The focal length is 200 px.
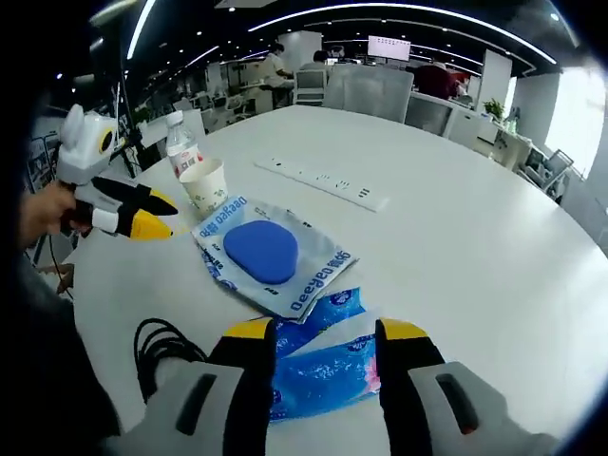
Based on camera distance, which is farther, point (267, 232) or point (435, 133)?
point (435, 133)

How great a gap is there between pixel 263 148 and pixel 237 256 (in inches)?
14.36

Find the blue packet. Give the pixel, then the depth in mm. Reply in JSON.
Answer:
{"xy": [318, 366], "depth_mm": 133}

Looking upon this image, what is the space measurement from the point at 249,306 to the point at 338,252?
0.126 m

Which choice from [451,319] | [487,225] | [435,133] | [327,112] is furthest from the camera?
[435,133]

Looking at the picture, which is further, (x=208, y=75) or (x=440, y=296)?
(x=208, y=75)

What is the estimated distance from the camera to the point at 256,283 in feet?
0.721

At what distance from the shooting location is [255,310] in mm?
200

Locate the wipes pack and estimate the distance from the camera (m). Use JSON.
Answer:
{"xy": [266, 256], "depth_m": 0.239}

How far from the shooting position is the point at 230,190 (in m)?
0.358

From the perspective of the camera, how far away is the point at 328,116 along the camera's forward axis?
74.5cm

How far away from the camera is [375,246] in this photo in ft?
0.861

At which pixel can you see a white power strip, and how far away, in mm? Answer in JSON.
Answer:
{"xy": [323, 182], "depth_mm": 367}

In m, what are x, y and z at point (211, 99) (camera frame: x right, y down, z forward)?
(-2.652, -3.196, 3.545)

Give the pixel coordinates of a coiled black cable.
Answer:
[161, 347]

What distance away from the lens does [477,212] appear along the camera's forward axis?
0.321 metres

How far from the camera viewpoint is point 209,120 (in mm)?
2517

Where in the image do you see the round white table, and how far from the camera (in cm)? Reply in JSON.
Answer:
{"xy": [475, 237], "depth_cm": 27.2}

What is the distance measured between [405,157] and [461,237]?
0.283m

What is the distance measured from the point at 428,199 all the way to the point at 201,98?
17.651ft

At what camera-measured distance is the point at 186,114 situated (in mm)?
1435

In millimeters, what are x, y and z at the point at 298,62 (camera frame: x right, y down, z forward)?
(-471, -3570, 3110)
